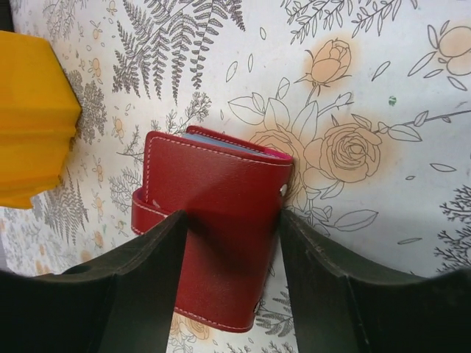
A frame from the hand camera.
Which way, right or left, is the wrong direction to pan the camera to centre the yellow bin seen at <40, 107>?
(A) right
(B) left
(A) right
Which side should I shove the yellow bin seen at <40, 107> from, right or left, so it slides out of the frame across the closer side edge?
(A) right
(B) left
(A) right
